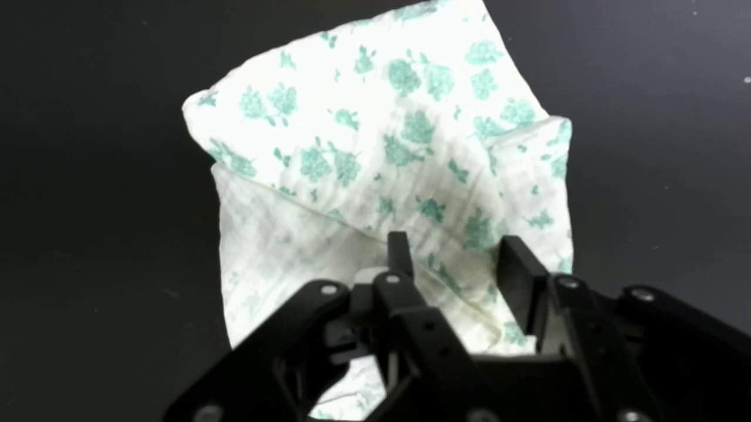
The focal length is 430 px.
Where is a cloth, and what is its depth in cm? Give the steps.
Position in the image: (376, 130)
Opposite edges: (221, 228), (567, 159)
Apparent size = sqrt((567 - 221)^2 + (228 - 159)^2) = 353 px
True size ≈ 15.0 cm
Depth = focal length * true size / apparent size = 430 * 15.0 / 353 = 18.3 cm
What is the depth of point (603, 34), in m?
0.181
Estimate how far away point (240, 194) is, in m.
0.187
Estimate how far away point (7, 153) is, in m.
0.235
